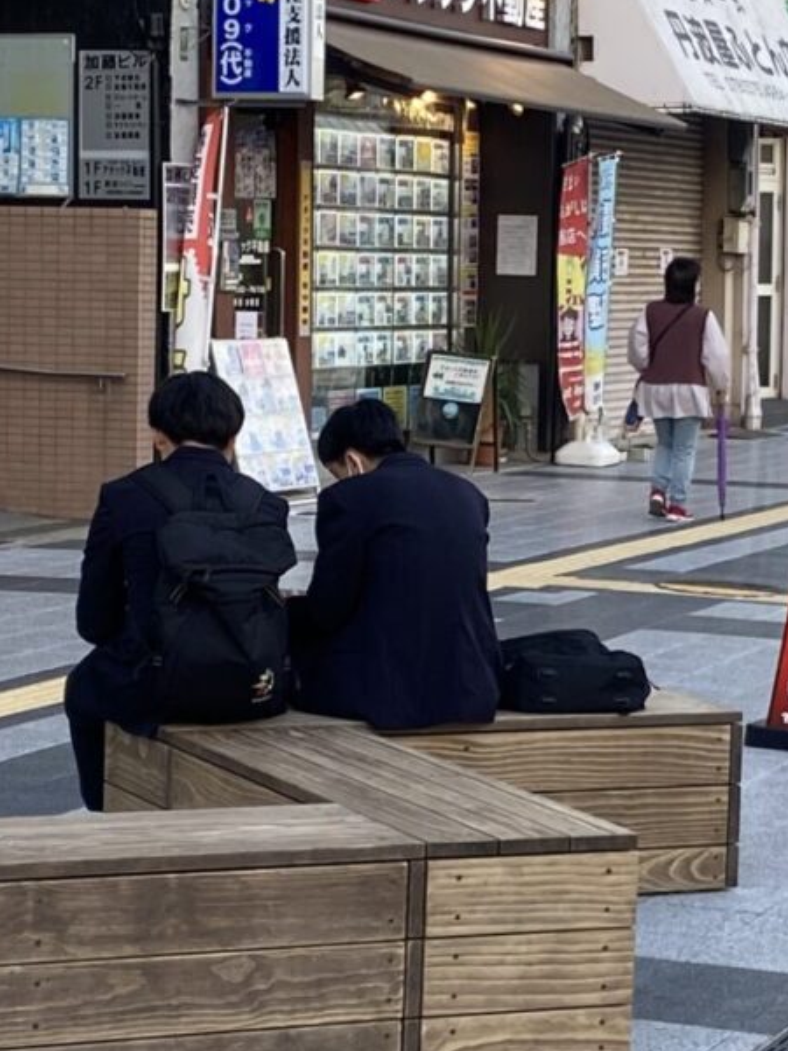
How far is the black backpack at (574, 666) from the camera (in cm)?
732.4
